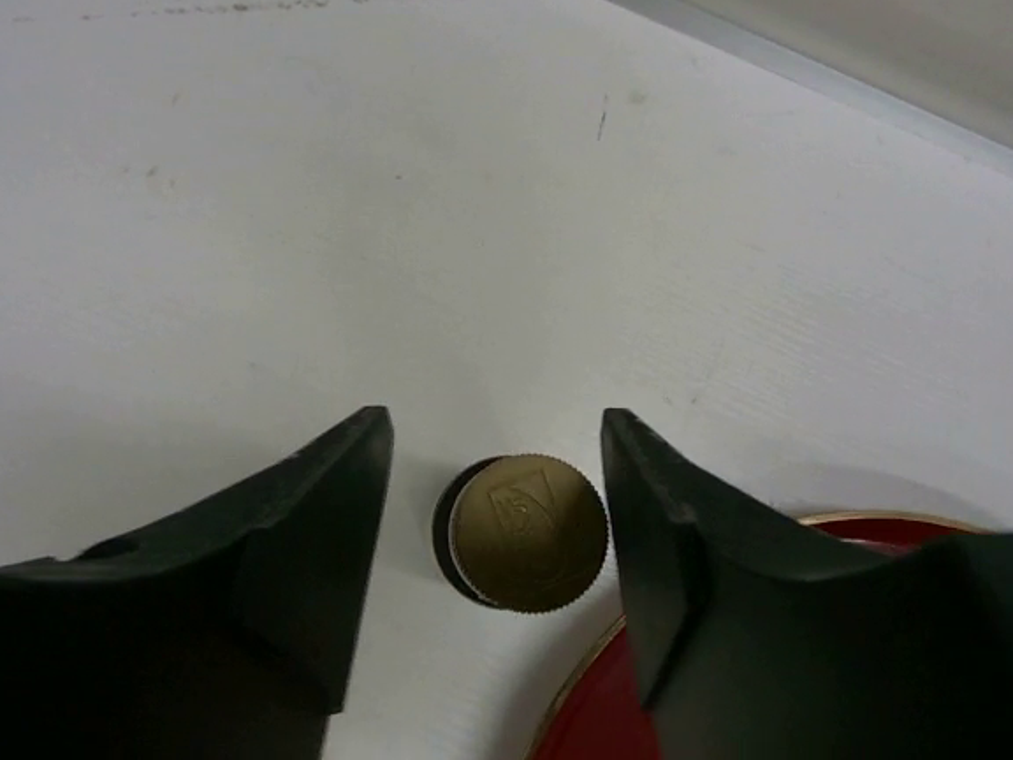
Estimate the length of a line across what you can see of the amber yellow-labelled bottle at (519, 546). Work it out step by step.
Actual size ~ 2.8 cm
Edges: (519, 454), (519, 613)
Size in pixels = 613 - 454 = 159 px
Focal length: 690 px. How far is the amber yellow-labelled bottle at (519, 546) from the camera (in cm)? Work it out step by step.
Distance from the camera = focal length * actual size / size in pixels = 690 * 2.8 / 159 = 12.2 cm
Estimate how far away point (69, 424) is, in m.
0.260
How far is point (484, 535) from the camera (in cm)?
12.2
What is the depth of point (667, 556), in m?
0.081
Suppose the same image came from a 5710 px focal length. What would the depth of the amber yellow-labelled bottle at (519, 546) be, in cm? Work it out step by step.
Distance from the camera = focal length * actual size / size in pixels = 5710 * 2.8 / 159 = 100.6 cm
